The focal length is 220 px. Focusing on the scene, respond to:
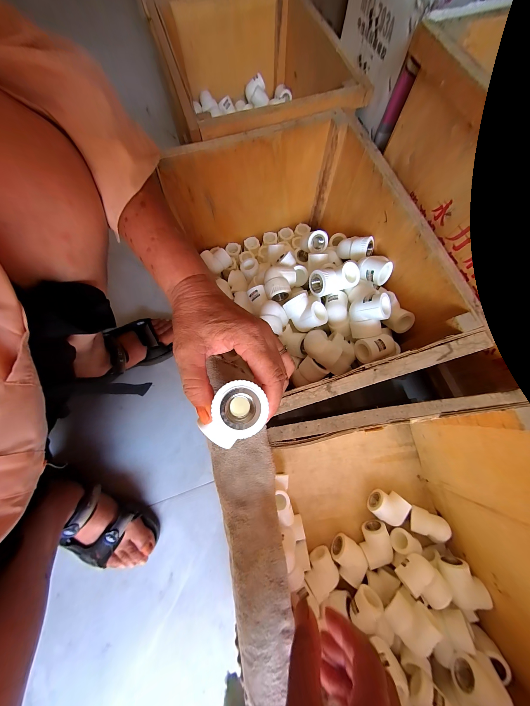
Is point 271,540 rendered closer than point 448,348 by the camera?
Yes

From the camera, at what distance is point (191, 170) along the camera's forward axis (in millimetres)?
364

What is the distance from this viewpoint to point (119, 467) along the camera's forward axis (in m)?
0.446

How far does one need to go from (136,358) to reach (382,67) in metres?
0.651

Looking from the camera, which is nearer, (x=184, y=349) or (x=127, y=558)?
(x=184, y=349)

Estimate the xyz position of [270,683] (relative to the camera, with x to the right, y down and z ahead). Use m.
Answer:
(0.005, 0.261, 0.177)

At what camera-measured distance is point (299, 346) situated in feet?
1.178

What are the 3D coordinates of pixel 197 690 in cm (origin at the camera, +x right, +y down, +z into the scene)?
(-10.9, 54.6, 36.4)

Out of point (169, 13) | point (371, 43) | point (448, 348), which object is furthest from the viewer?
point (169, 13)

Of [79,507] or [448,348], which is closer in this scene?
[448,348]

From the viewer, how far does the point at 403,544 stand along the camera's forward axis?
1.252 ft

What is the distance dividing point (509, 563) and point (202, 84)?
1.222m

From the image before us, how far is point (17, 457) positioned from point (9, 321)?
0.284 ft

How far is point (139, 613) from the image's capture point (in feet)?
1.281

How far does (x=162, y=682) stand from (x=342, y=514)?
0.402 meters

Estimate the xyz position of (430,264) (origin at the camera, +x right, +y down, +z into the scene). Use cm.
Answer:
(22.1, -11.9, 30.1)

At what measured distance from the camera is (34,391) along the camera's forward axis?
0.502 feet

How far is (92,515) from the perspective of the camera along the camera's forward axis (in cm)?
37.1

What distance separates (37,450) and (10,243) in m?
0.140

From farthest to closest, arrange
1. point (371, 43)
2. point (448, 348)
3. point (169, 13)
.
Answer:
1. point (169, 13)
2. point (371, 43)
3. point (448, 348)

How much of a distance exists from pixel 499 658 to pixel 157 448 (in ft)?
2.026

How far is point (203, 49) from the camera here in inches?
21.91

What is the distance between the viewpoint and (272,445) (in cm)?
23.0
